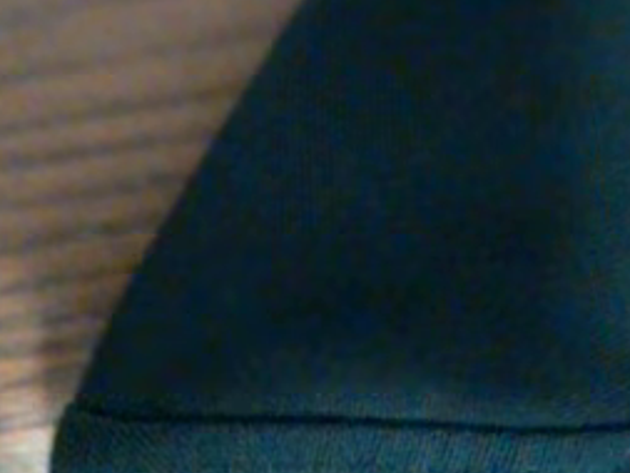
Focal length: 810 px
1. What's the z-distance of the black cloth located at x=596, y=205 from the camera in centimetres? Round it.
11 centimetres
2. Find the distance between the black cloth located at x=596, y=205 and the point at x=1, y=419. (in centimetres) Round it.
9 centimetres
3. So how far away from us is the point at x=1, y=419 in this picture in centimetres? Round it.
12 centimetres
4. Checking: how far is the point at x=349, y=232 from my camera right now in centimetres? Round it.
11 centimetres
